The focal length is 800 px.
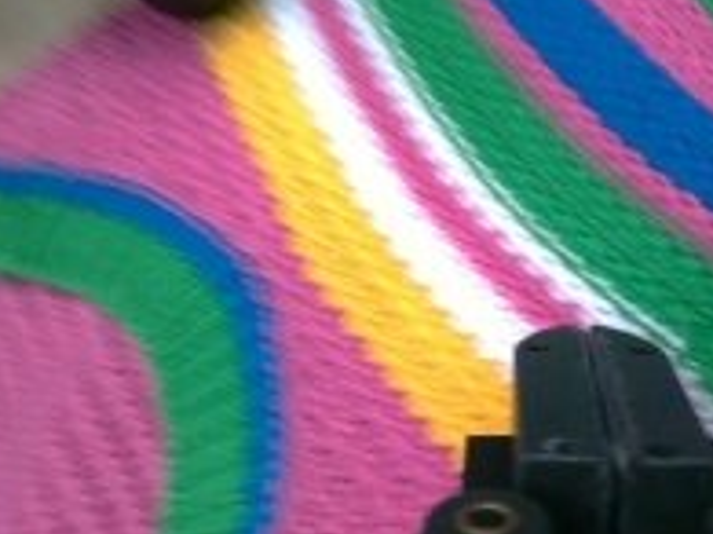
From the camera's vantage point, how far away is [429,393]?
0.107 metres

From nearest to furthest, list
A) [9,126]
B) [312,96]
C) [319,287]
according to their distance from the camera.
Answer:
[319,287] < [312,96] < [9,126]

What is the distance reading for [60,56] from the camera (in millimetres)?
193

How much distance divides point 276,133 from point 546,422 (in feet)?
0.322

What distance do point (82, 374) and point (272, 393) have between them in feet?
0.140

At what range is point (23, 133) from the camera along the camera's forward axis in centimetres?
18.7

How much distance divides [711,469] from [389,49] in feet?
0.367

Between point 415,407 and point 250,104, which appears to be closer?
point 415,407

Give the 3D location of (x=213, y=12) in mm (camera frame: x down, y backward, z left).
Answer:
(-52, -177, 28)

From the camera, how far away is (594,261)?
10.7 cm

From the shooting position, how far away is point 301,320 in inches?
4.94

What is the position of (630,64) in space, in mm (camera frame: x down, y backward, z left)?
(-33, -125, -44)

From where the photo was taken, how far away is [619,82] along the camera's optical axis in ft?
0.407

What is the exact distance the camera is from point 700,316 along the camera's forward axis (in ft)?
0.307

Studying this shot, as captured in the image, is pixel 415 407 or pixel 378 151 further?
pixel 378 151

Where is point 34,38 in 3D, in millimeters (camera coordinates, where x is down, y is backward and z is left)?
(-52, -203, 72)

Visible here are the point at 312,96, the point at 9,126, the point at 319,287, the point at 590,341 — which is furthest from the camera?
the point at 9,126

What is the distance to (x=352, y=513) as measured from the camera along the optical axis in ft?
0.330

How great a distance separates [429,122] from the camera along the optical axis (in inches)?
5.43

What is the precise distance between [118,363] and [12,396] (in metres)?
0.031

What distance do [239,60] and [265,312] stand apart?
6.4 centimetres

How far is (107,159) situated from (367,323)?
8.0 centimetres

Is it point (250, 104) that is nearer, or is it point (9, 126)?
point (250, 104)
